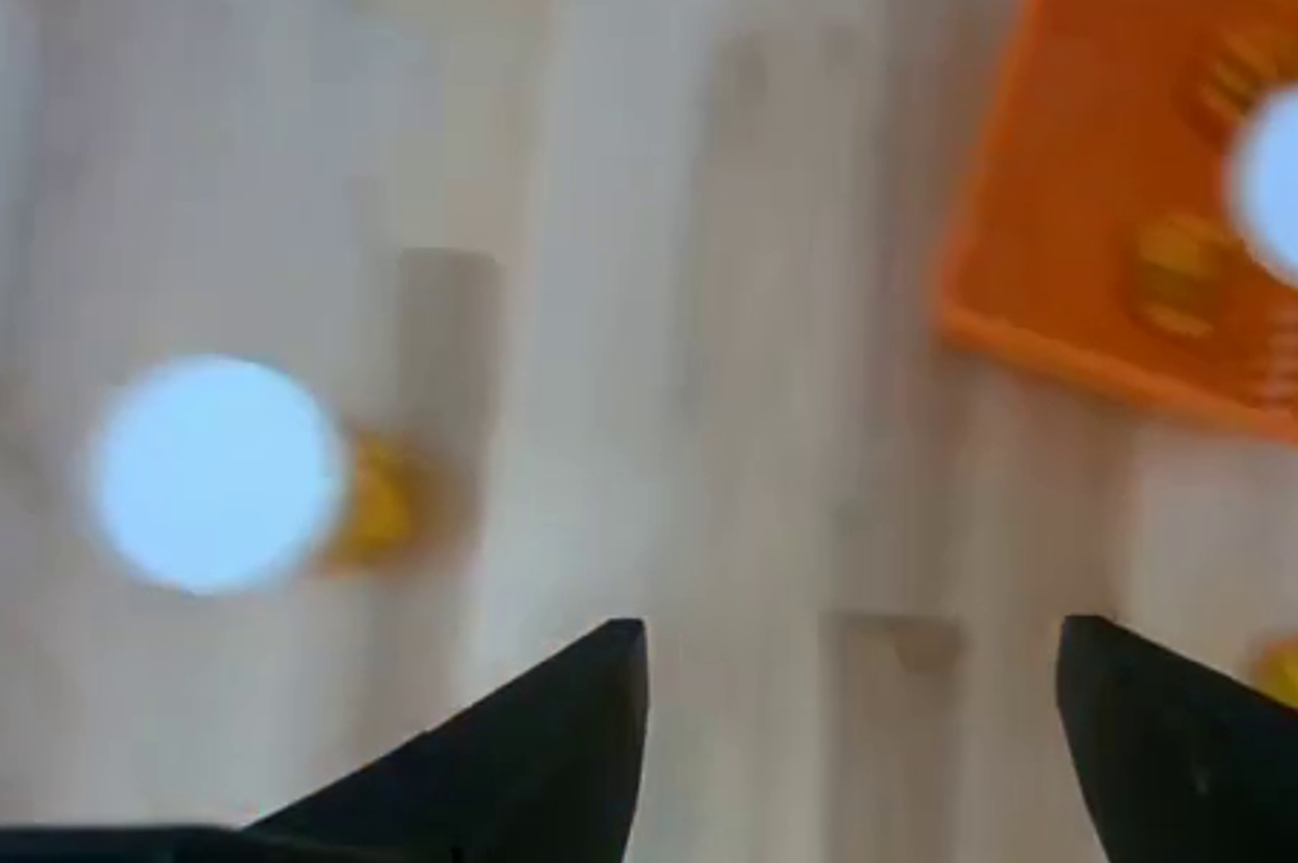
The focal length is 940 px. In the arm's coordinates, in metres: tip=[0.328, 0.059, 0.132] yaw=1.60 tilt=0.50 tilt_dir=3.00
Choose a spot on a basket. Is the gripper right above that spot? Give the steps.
Basket: at (1201, 245)
Where the gripper would land: (772, 646)
Gap right in the image: about 0.120 m
Gap up in the image: about 0.110 m
Image right, in the arm's axes = (cos(yaw), sin(yaw)) = (cos(1.60), sin(1.60)) = (-0.029, 1.000)
Image up, in the arm's axes = (-sin(yaw), cos(yaw)) = (-1.000, -0.029)
Move = gap right * image right + gap up * image up = 0.120 * (-0.029, 1.000) + 0.110 * (-1.000, -0.029) = (-0.113, 0.117) m
Goal = tip + move = (0.328, 0.059) + (-0.113, 0.117) = (0.215, 0.176) m
Distance to move = sqrt((-0.113)^2 + 0.117^2) = 0.163 m
Lined up (within 0.02 m)? 0.163 >= 0.02, so no
